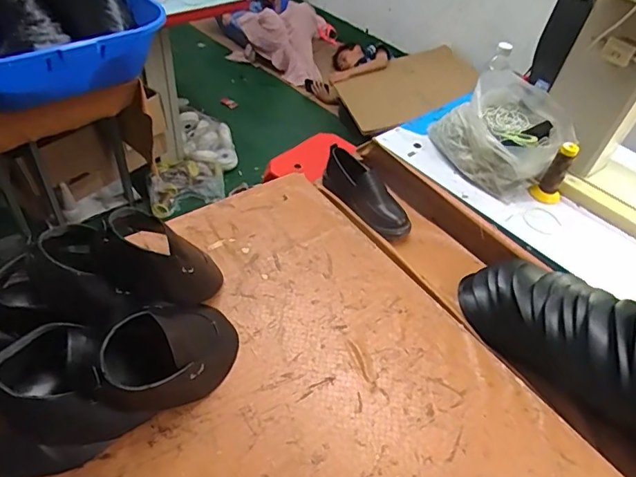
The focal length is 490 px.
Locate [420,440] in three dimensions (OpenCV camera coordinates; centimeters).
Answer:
(14.6, 28.6, 69.4)

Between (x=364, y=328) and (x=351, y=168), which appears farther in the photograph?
(x=351, y=168)

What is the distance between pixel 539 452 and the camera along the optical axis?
0.70 meters

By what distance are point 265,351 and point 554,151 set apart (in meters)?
0.67

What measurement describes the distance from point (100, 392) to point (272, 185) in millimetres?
560

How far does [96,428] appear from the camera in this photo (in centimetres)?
62.0

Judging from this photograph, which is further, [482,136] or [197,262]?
[482,136]

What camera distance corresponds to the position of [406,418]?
713mm

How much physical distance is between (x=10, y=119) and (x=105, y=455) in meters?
0.82

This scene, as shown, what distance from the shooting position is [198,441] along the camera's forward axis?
0.67 meters

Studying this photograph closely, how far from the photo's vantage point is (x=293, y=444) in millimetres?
672

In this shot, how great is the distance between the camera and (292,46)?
2.65m

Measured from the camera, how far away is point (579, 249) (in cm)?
91.6

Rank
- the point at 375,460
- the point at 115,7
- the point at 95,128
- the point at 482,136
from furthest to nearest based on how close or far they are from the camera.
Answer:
the point at 95,128, the point at 115,7, the point at 482,136, the point at 375,460

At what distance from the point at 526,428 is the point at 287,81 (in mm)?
2218

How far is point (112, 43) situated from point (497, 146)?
2.800 feet

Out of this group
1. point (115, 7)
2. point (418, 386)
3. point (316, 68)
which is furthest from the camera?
point (316, 68)

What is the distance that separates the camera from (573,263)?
903 mm

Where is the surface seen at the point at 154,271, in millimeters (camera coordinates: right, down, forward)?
(-232, 47, 696)

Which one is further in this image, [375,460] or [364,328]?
[364,328]

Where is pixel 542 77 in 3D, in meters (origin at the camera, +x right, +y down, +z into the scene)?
(0.468, -0.335, 1.022)

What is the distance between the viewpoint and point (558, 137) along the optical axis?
96.5 centimetres

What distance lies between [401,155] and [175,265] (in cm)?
57.1
